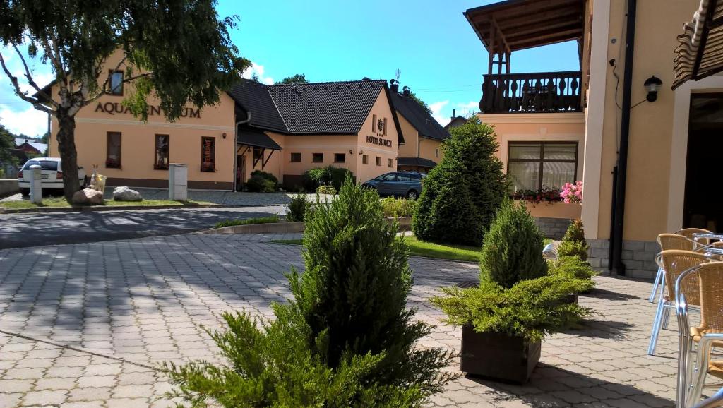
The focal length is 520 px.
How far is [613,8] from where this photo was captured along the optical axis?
9.06 m

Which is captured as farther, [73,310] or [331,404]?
[73,310]

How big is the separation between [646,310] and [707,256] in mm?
2272

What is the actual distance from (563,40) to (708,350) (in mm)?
16591

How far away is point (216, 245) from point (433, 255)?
4.40 metres

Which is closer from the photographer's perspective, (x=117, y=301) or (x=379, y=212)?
(x=379, y=212)

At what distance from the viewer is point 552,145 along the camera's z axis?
14.0 meters

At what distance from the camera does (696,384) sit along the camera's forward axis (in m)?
2.57

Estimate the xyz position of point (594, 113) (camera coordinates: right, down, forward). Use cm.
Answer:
(404, -158, 906)

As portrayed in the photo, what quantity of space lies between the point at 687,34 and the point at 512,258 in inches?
139

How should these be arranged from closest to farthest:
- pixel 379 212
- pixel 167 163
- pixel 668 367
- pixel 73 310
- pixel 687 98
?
pixel 379 212, pixel 668 367, pixel 73 310, pixel 687 98, pixel 167 163

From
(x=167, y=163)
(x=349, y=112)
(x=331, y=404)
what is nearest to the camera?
(x=331, y=404)

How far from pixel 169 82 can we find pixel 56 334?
15.7 metres

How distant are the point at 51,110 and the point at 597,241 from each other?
18568mm

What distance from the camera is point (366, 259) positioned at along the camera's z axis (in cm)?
258

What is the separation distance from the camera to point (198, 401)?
2.08m

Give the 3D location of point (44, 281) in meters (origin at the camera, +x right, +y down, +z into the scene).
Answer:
(-4.00, 0.97, 6.57)

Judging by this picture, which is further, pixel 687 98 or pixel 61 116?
pixel 61 116

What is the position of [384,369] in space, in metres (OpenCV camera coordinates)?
(0.11, 0.80, 2.51)

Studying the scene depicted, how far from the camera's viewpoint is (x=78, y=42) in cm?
1650

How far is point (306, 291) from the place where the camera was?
262 cm

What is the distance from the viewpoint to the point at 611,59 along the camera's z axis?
29.6ft

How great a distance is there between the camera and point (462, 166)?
11.3 meters
